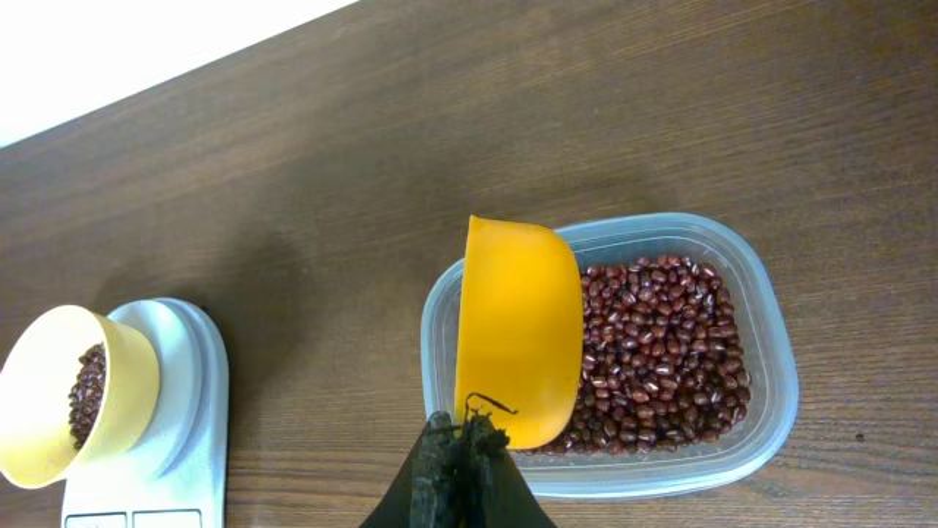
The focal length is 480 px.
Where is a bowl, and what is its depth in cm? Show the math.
Position in the image: (40, 456)
Endpoints: (79, 307), (79, 465)
Span in pixels = 465 - 307 = 158 px
Real span ≈ 10.9 cm
Depth = focal length * real span / span in pixels = 480 * 10.9 / 158 = 33.1 cm
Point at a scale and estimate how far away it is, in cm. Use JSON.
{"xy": [151, 489], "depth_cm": 34.6}
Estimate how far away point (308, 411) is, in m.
0.342
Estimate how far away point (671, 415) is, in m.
0.222
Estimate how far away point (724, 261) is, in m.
0.212
